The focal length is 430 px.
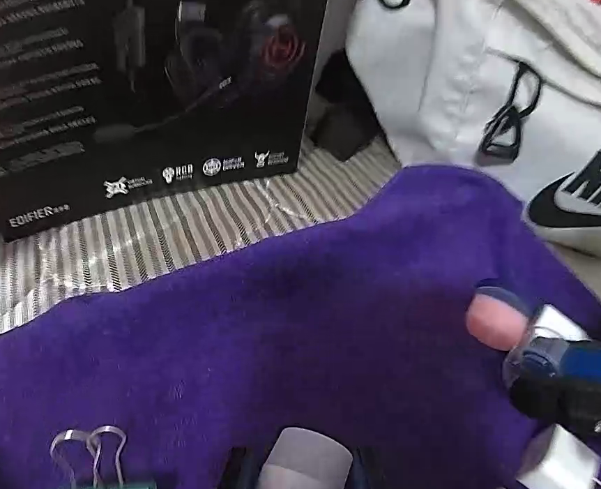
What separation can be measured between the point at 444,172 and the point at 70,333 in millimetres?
228

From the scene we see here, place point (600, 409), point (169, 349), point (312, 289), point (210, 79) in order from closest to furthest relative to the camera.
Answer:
point (600, 409) → point (169, 349) → point (312, 289) → point (210, 79)

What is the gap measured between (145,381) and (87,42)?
171 mm

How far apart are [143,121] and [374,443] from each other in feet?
0.684

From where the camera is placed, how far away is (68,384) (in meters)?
0.149

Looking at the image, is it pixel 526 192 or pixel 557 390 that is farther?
pixel 526 192

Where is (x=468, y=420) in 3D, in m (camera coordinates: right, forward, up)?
(0.080, 0.176, -0.079)

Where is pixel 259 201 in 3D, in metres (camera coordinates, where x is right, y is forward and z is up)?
(-0.027, 0.283, 0.029)

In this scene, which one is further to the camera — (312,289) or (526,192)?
(526,192)

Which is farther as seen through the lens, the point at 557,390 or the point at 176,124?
the point at 176,124

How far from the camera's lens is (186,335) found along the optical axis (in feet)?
0.586

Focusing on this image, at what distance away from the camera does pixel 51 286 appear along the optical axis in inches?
8.34

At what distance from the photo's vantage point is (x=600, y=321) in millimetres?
204

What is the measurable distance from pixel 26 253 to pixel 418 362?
0.775 ft

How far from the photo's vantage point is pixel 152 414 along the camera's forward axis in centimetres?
16.0

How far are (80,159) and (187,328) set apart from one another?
0.128 m

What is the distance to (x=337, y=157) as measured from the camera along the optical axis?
1.116 ft

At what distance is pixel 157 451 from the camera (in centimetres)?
14.9

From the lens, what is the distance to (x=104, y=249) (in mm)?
236

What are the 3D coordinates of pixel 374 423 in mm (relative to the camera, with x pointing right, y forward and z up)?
(32, 170, -76)

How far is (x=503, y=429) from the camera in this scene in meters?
0.174

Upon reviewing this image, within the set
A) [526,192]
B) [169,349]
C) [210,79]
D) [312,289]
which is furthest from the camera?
[526,192]

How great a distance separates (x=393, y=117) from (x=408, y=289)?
0.143 m
